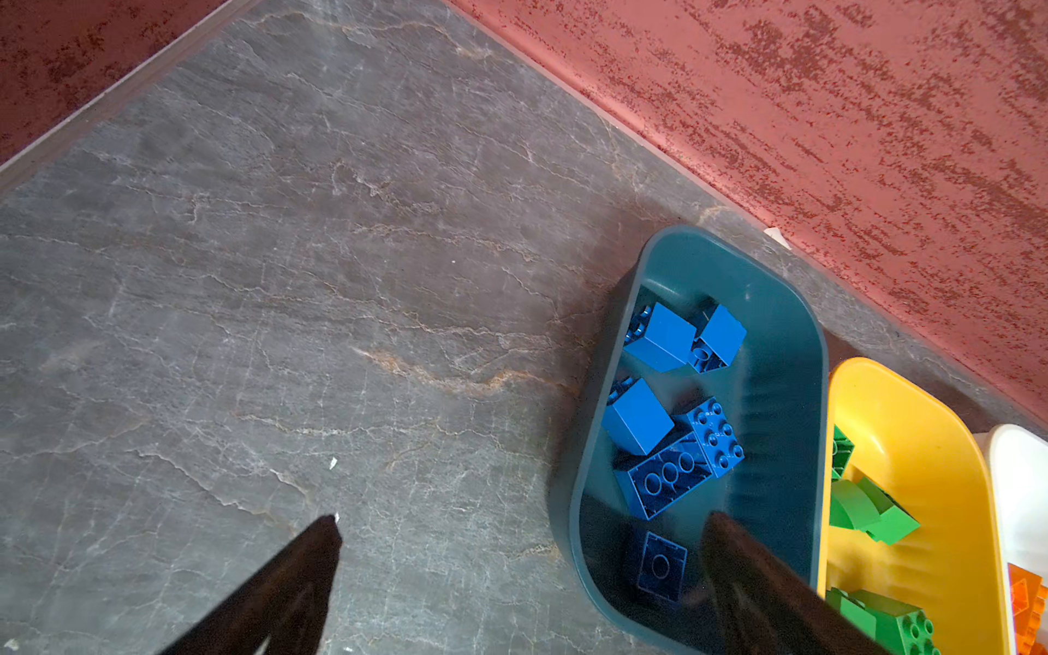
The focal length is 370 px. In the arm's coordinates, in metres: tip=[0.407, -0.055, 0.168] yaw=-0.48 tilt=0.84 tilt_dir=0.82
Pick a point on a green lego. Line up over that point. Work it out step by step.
Green lego: pixel (853, 510)
Spot straight below the gripper: (446, 492)
Gap right in the image ≈ 0.305 m
Gap up in the image ≈ -0.017 m
Image right, in the arm's axes = (cos(yaw), sin(yaw)) = (cos(-0.48), sin(-0.48)) = (0.887, -0.462)
Image up, in the arm's axes = (-sin(yaw), cos(yaw)) = (0.462, 0.887)
Move = gap right × image right + gap up × image up = 0.305 × (0.887, -0.462) + (-0.017) × (0.462, 0.887) = (0.263, -0.156) m
Target = tip + move = (0.407, -0.055) + (0.263, -0.156) = (0.670, -0.211) m
Length of the move = √(0.263² + (-0.156)²) = 0.306 m
Lined up already (within 0.02 m)? 0.306 ≥ 0.02, so no
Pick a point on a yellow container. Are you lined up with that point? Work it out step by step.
Yellow container: pixel (915, 453)
Spot straight below the gripper: (446, 492)
Gap right in the image ≈ 0.404 m
Gap up in the image ≈ 0.022 m
Image right, in the arm's axes = (cos(yaw), sin(yaw)) = (cos(-0.48), sin(-0.48)) = (0.887, -0.462)
Image up, in the arm's axes = (-sin(yaw), cos(yaw)) = (0.462, 0.887)
Move = gap right × image right + gap up × image up = 0.404 × (0.887, -0.462) + 0.022 × (0.462, 0.887) = (0.369, -0.167) m
Target = tip + move = (0.407, -0.055) + (0.369, -0.167) = (0.776, -0.222) m
Length of the move = √(0.369² + (-0.167)²) = 0.405 m
Lined up (within 0.02 m)? 0.405 ≥ 0.02, so no
